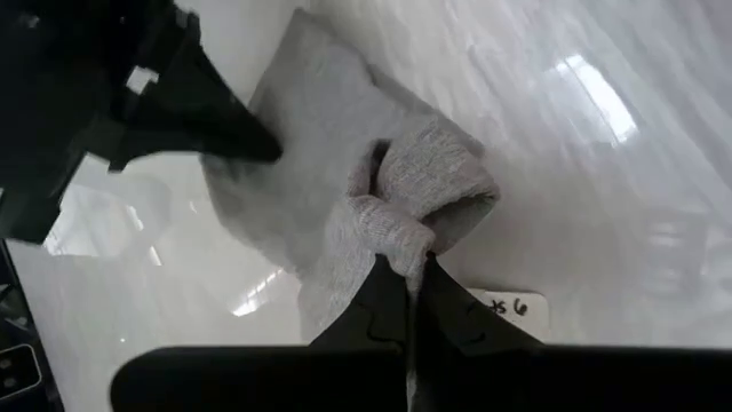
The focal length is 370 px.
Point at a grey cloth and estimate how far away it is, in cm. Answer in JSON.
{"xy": [344, 120], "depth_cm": 19.7}
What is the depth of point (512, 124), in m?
0.164
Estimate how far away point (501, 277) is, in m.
0.169
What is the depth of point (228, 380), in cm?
3.5
